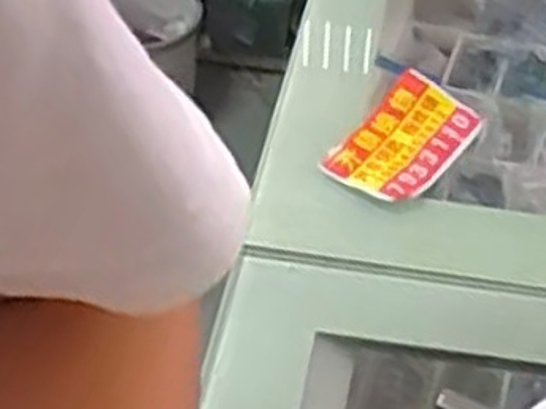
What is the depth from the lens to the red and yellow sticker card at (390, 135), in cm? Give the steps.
Opposite edges: (446, 90), (356, 191)
Real span across the view ≈ 8.1 cm
Apparent span = √((446 − 356)² + (191 − 90)²) = 135 px
Focal length ≈ 1050 px
Depth = focal length × real span ÷ apparent span = 1050 × 8.1 ÷ 135 = 63.0 cm
